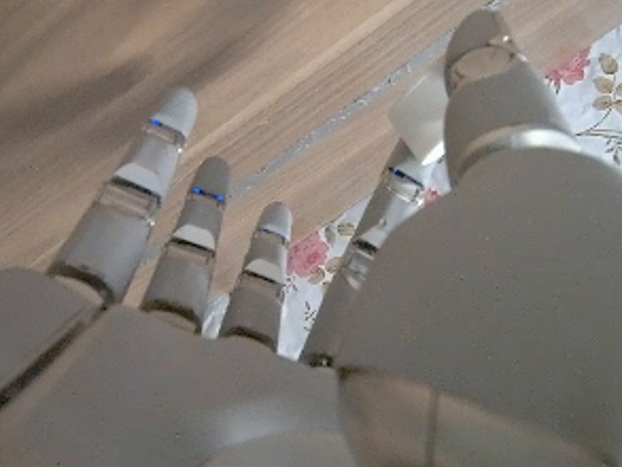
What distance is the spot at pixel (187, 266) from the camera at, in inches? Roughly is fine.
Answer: The spot at pixel (187, 266) sits about 5 inches away.
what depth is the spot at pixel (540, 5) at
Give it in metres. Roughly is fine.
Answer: Approximately 0.37 metres.
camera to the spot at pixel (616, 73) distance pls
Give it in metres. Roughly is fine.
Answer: The camera is 0.56 metres from the spot at pixel (616, 73).
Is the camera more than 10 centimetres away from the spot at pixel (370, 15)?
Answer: Yes.
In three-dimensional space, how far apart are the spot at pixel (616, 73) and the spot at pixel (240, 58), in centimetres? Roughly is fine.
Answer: They're about 53 centimetres apart.
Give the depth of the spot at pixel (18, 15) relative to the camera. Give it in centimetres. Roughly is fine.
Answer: Looks like 14 centimetres.
